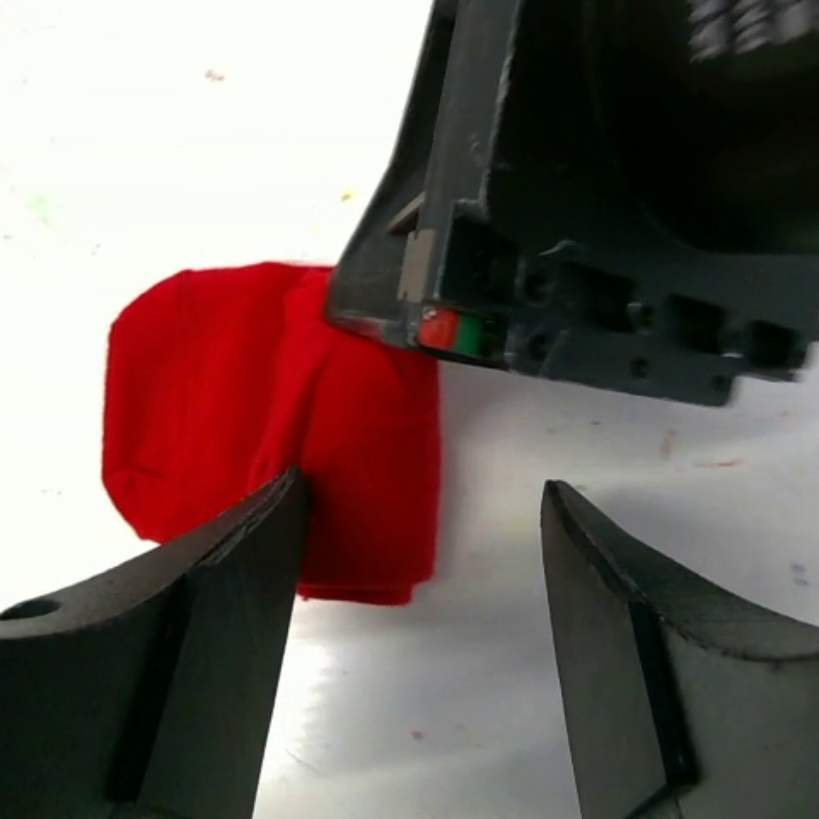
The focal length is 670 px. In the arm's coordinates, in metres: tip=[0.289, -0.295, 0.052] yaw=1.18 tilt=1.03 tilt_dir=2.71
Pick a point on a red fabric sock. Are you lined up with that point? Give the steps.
Red fabric sock: at (234, 384)
Where the gripper would land if it went straight down: (422, 494)
Error right in the image ≈ -0.045 m
Error up in the image ≈ 0.026 m
Image right, in the arm's axes = (cos(yaw), sin(yaw)) = (cos(1.18), sin(1.18)) = (0.381, 0.925)
Image up, in the arm's axes = (-sin(yaw), cos(yaw)) = (-0.925, 0.381)
Move = error right * image right + error up * image up = -0.045 * (0.381, 0.925) + 0.026 * (-0.925, 0.381) = (-0.041, -0.032) m
New position = tip + move = (0.289, -0.295) + (-0.041, -0.032) = (0.248, -0.327) m
Distance to move = sqrt((-0.041)^2 + (-0.032)^2) = 0.052 m
Lined up (within 0.02 m)? 0.052 >= 0.02, so no
